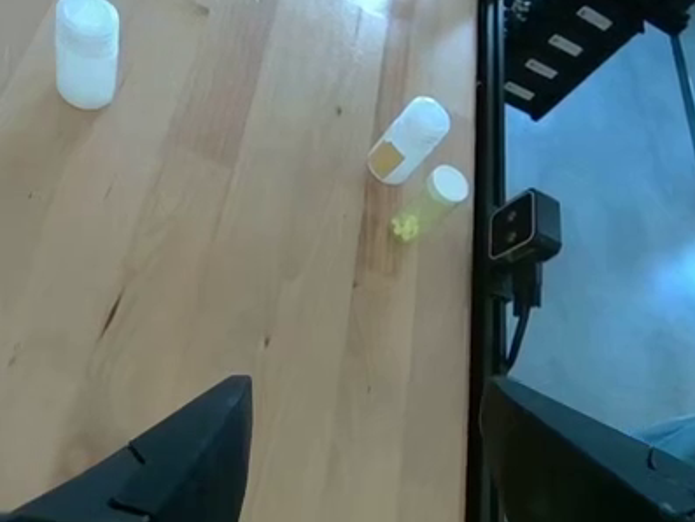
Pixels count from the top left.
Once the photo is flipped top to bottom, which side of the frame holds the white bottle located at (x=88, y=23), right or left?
left
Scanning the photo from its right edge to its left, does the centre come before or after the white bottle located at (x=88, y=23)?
before
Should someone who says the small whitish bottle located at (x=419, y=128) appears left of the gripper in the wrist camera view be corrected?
yes
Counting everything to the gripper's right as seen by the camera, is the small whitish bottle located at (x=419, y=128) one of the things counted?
yes
